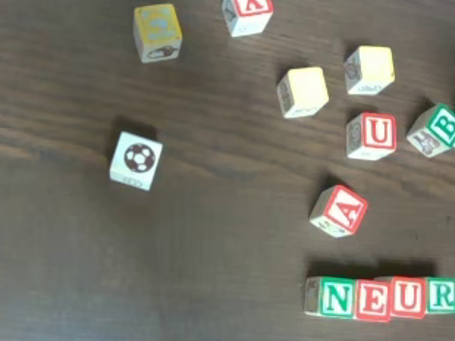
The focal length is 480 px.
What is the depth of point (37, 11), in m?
0.364
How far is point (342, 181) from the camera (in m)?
0.407
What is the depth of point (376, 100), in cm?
42.7
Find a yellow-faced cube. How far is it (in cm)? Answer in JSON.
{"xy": [157, 31], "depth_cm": 35.4}
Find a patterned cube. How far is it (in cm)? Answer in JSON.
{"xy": [373, 127], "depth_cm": 38.7}
